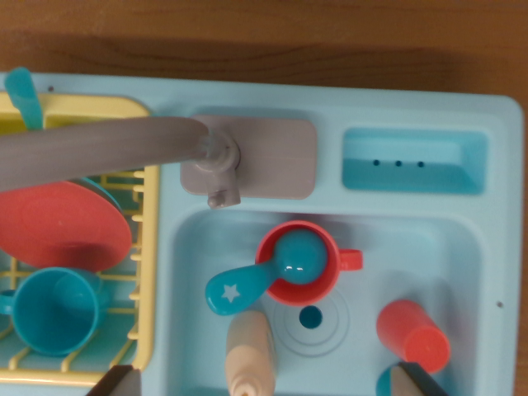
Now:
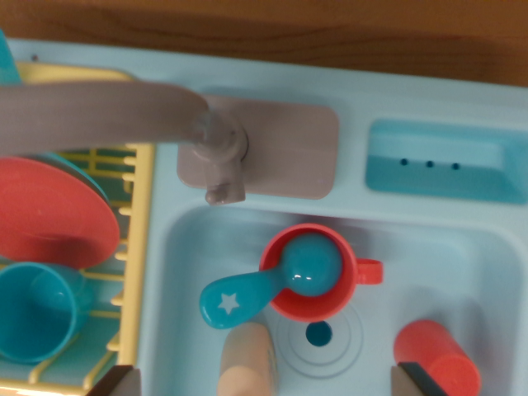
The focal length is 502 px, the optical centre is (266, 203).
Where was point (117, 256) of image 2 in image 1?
[132, 257]
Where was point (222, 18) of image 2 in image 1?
[210, 42]
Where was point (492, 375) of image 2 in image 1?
[461, 343]
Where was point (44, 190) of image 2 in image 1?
[64, 203]
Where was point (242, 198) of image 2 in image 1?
[238, 201]
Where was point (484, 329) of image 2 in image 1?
[453, 304]
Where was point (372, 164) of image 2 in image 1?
[348, 166]
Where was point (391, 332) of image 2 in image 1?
[374, 312]
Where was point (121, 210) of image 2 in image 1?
[134, 218]
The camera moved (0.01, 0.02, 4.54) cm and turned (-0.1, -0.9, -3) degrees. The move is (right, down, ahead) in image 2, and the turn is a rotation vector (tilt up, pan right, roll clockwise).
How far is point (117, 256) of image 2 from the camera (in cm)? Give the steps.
In image 1: (132, 257)
Lens distortion: small
With the camera's turn undone = (132, 257) rotated by (0.1, 0.9, 3) degrees = (138, 249)
Parallax in x = 138 - 117 = 21 px
Pixels from centre = 138 - 266 = -128 px
Depth = (focal length * move right - pixels from centre * move ahead) / parallax = (502 * 0.01 - (-128) * 4.54) / 21 = (5.02 - (-581.12)) / 21 = 586.14 / 21 = 27.9 cm
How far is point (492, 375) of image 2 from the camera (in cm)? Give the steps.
In image 1: (461, 343)
Lens distortion: small
With the camera's turn undone = (461, 343) rotated by (0.1, 0.9, 3) degrees = (462, 353)
Parallax in x = 462 - 492 = -30 px
Pixels from centre = 462 - 266 = 196 px
Depth = (focal length * move right - pixels from centre * move ahead) / parallax = (502 * 0.01 - 196 * 4.54) / (-30) = (5.02 - 889.84) / (-30) = -884.82 / (-30) = 29.5 cm
